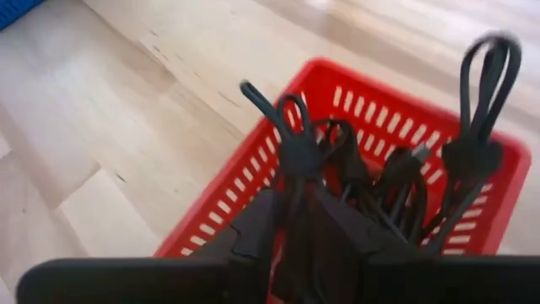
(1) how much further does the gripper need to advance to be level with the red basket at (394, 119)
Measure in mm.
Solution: Roughly 54 mm.
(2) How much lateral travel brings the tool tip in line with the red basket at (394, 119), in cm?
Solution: Probably 6.0 cm right.
